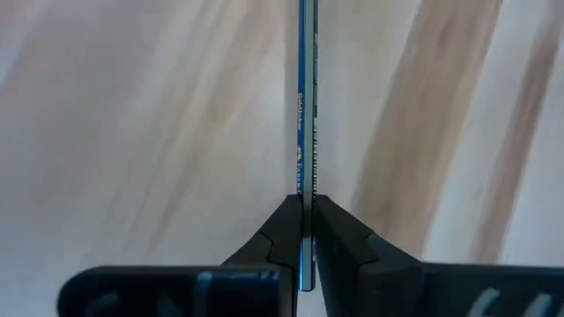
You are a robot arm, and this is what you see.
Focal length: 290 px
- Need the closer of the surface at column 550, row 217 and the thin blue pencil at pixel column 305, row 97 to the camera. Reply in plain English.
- The thin blue pencil at pixel column 305, row 97 is the nearer one.
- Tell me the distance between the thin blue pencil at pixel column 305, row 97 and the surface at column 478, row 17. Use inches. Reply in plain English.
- About 4.2 inches.
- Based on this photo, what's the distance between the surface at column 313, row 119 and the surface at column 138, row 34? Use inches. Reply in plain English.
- I get 2.9 inches.
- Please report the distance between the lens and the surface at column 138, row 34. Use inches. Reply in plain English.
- 4.2 inches.
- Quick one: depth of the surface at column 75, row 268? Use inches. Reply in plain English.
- 3.9 inches, roughly.
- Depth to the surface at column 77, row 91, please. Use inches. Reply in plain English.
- It's about 4.0 inches away.
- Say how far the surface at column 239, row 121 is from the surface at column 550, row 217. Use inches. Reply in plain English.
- About 6.8 inches.
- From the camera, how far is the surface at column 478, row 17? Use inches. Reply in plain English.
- It's about 5.7 inches away.
